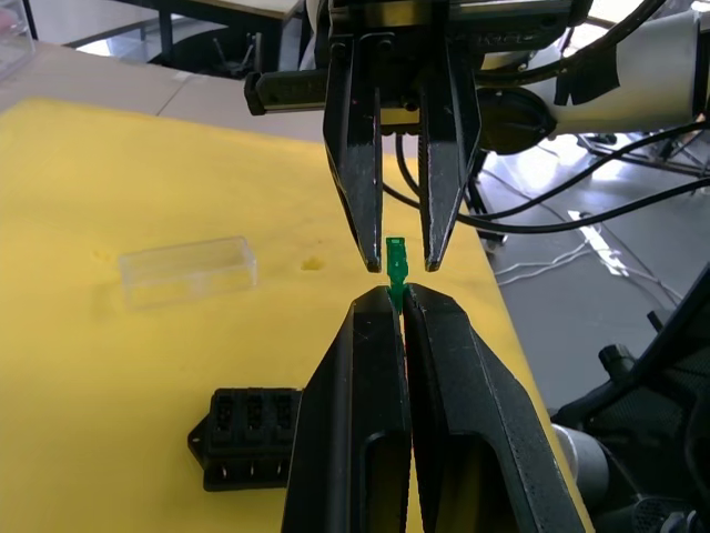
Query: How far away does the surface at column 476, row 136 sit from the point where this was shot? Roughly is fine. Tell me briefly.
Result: Roughly 111 millimeters.
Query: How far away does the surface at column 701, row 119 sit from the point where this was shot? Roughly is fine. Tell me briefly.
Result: Roughly 284 millimeters.
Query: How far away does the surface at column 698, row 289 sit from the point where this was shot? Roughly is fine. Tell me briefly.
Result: Roughly 496 millimeters.
